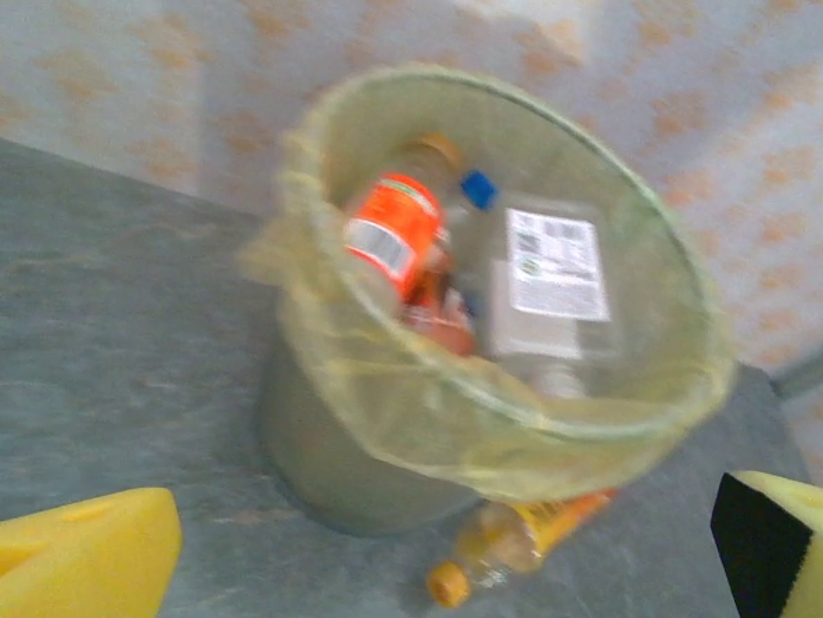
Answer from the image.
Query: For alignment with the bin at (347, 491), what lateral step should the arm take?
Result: Something like 6.6 centimeters to the left.
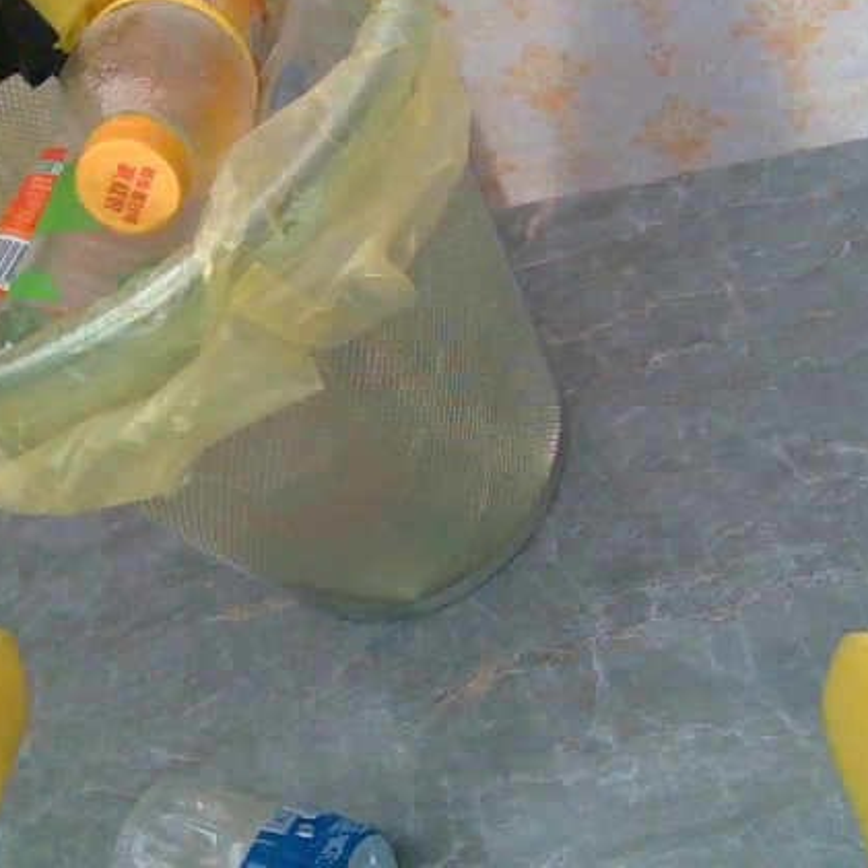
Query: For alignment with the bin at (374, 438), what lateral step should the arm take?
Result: Something like 1.9 centimeters to the left.
